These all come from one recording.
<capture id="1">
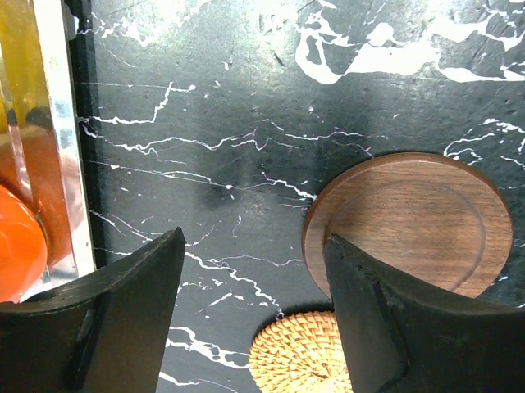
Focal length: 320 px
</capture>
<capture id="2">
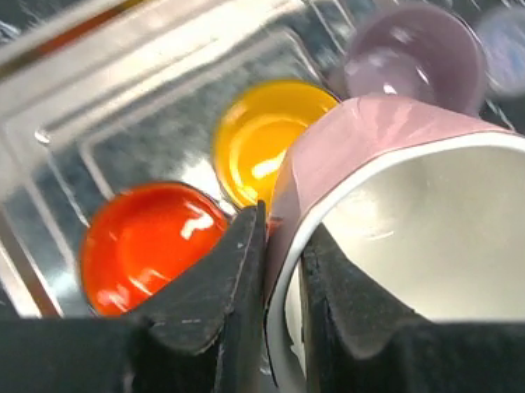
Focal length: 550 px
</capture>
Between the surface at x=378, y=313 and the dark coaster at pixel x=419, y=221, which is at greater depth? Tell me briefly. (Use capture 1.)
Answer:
the dark coaster at pixel x=419, y=221
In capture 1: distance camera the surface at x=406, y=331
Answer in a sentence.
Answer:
I'd estimate 2.6in.
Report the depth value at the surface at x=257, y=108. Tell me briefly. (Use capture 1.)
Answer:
5.4in.
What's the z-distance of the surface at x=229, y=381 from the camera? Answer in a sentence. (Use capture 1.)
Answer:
The depth is 8.8in.
